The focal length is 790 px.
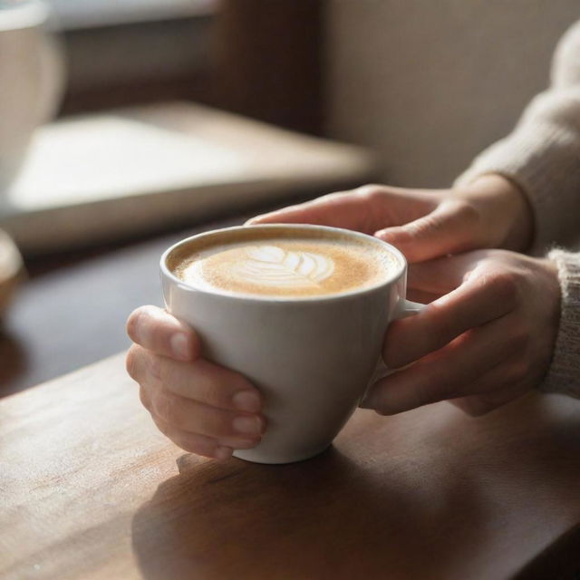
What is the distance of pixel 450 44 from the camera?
6.25ft

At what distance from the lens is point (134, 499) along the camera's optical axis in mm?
458

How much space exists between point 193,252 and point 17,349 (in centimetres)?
33

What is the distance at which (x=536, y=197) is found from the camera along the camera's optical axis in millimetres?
770

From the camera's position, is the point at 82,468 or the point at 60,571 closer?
the point at 60,571

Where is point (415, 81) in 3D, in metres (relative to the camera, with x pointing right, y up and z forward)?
(0.32, 0.53, 2.00)

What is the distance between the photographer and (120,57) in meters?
2.08

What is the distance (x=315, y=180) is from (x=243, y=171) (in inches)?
5.0

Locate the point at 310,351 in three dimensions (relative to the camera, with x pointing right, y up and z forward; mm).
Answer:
(11, -33, 428)

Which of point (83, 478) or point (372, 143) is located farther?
point (372, 143)

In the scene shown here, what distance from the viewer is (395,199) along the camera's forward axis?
661 mm

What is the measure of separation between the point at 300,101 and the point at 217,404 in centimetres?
191

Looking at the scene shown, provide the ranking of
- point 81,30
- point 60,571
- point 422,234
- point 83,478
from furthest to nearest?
point 81,30
point 422,234
point 83,478
point 60,571

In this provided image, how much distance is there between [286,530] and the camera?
17.0 inches

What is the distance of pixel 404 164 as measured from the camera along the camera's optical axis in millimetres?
2102

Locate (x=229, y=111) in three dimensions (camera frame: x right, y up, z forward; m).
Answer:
(-0.17, 0.51, 2.23)

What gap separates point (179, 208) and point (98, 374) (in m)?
0.54

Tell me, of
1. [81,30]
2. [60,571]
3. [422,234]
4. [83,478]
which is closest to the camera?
[60,571]

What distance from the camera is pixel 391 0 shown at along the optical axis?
78.1 inches

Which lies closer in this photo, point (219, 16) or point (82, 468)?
point (82, 468)

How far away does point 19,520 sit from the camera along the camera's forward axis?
443 mm

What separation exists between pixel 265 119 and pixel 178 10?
0.38 metres

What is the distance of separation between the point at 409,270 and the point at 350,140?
5.59 feet
